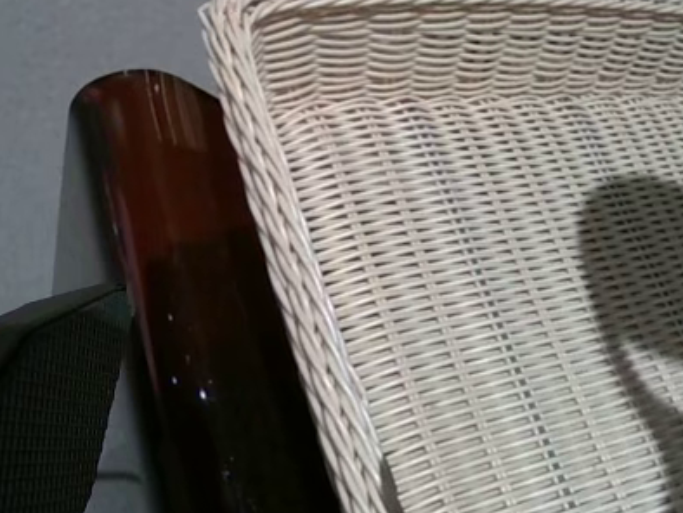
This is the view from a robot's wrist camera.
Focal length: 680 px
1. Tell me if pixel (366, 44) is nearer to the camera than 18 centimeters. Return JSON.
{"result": false}
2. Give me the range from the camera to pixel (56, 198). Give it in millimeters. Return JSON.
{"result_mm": 629}
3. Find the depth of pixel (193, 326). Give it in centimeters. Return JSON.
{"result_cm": 25.4}
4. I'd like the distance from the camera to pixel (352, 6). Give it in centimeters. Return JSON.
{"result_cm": 28.3}
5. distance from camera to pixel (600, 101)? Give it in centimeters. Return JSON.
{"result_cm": 39.0}
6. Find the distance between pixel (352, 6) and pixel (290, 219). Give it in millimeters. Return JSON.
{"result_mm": 114}
